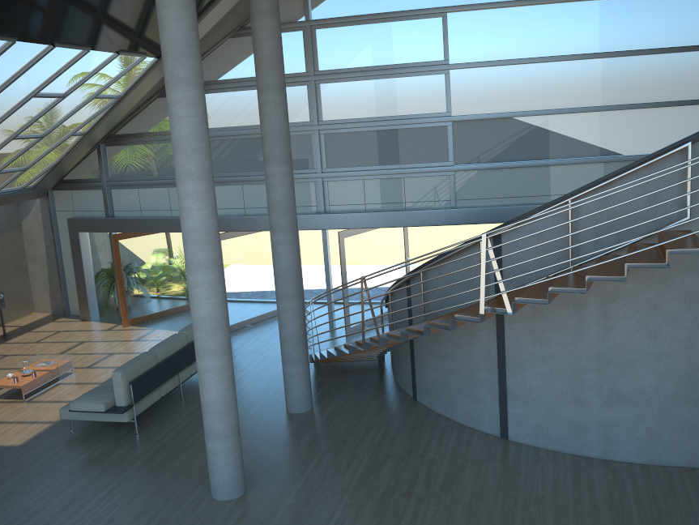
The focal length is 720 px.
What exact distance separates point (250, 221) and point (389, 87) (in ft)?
11.9

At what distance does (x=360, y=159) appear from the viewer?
13190 mm

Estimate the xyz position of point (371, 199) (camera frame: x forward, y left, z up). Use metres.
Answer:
(13.29, -0.41, 1.17)

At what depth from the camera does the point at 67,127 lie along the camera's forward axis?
13130mm

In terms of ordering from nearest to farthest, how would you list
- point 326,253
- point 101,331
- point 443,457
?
1. point 443,457
2. point 326,253
3. point 101,331

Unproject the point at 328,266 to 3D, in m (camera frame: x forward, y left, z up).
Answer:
(13.72, 0.40, -0.08)

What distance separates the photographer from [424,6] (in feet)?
40.6

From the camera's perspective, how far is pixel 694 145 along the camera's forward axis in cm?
708

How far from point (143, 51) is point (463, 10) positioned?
5.42m

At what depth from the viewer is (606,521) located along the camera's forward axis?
6.90 meters

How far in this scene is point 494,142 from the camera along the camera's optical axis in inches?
497

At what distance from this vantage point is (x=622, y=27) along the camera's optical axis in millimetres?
11984

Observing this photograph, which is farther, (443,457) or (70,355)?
(70,355)

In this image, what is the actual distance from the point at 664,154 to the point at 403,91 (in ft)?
21.0

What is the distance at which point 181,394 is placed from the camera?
1090 cm

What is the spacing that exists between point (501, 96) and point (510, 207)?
1.96m

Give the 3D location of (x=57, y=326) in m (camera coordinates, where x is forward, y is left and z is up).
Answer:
(15.73, 6.30, -1.37)

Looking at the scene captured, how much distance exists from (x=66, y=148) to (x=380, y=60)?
6.43 metres

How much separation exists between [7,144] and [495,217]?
847 centimetres

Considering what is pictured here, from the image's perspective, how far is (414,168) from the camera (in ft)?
42.4

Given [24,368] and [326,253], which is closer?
[24,368]

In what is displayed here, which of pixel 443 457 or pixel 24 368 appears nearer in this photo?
pixel 443 457

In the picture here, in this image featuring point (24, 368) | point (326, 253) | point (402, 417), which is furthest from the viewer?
point (326, 253)
